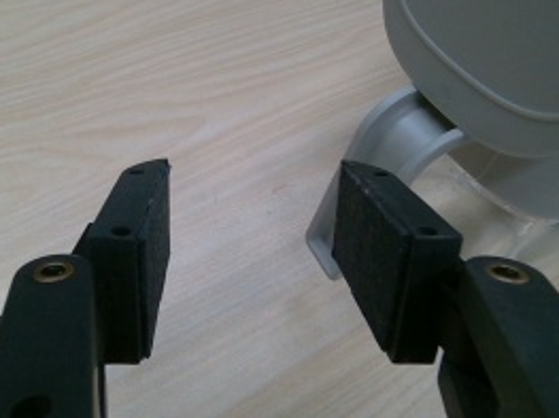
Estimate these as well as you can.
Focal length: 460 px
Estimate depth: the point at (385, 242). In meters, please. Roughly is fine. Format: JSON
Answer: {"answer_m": 0.09}
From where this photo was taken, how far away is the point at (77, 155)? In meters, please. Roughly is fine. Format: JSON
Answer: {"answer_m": 0.22}
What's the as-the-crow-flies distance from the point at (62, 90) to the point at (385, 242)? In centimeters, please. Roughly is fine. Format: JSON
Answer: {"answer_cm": 22}
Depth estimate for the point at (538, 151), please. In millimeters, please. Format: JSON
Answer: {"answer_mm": 116}
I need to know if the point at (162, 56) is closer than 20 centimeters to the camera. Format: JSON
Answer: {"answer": false}
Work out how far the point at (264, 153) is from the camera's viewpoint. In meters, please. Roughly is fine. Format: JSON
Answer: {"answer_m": 0.24}
